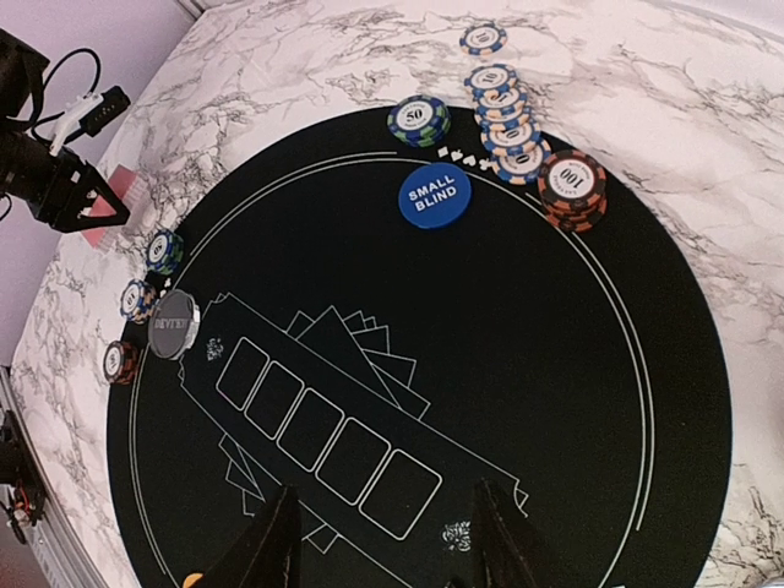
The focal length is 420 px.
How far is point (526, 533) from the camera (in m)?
0.068
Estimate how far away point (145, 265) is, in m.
0.386
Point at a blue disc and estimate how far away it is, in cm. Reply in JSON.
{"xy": [434, 196], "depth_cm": 26.6}
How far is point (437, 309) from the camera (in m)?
0.245
